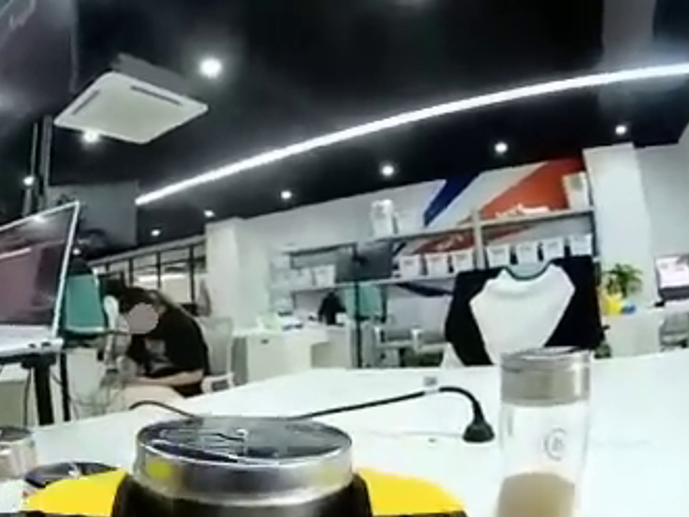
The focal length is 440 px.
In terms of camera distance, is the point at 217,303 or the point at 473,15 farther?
the point at 217,303

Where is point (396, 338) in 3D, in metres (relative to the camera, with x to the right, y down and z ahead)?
(0.580, 0.853, 4.695)

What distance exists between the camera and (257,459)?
84mm

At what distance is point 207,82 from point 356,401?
11.305 feet

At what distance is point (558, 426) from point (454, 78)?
13.697 feet

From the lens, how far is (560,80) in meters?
3.166

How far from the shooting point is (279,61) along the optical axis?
10.992 feet

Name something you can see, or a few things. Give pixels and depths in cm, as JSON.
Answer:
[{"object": "tall thin jar", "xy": [542, 457], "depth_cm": 20.2}, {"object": "shiny metal lid", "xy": [242, 463], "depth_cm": 8.0}]

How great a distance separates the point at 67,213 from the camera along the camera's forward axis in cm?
63.8

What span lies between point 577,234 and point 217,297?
14.773 feet

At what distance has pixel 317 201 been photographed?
19.574 ft

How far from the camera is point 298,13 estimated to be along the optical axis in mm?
2790

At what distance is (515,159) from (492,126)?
52.8cm

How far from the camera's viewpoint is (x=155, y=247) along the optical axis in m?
5.632

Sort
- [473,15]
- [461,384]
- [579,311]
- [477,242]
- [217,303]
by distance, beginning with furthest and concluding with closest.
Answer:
[217,303], [477,242], [473,15], [579,311], [461,384]

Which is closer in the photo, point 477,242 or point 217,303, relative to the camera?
point 477,242

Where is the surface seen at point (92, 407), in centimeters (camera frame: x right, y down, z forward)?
(-118.3, 72.6, 176.8)

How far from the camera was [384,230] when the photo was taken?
5.556 metres
